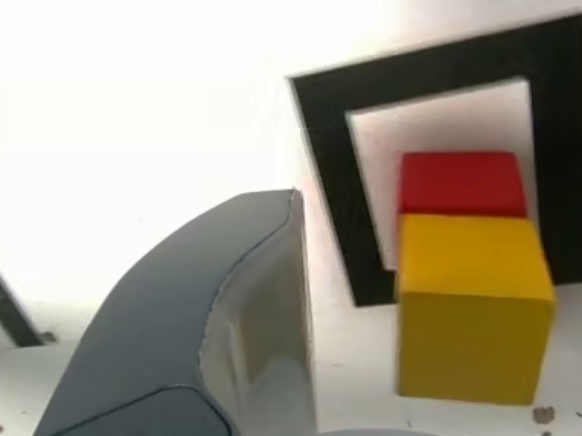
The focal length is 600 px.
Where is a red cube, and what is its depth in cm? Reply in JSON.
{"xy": [462, 183], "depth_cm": 19.7}
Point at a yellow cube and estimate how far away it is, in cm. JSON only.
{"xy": [474, 307], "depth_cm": 15.6}
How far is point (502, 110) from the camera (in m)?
0.206
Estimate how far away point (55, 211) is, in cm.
26.4
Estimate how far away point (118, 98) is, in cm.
22.8
